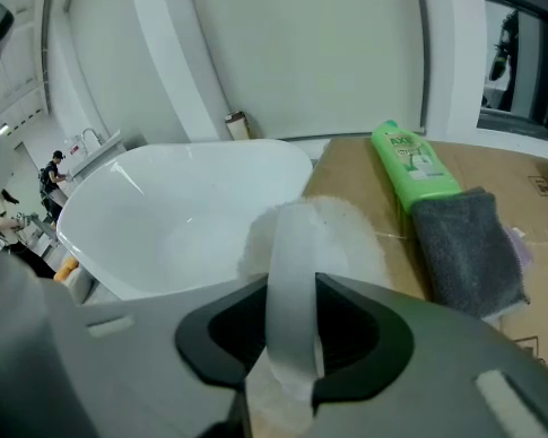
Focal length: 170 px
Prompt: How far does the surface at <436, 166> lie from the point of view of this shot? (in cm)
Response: Around 15.8 cm.

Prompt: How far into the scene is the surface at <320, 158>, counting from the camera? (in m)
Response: Around 0.305 m.

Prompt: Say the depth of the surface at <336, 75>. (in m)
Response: Around 0.430 m.

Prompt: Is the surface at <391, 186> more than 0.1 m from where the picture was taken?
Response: Yes.

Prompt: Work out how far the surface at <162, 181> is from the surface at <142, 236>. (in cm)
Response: Around 34.6 cm.

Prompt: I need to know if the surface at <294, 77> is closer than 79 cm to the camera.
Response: Yes.

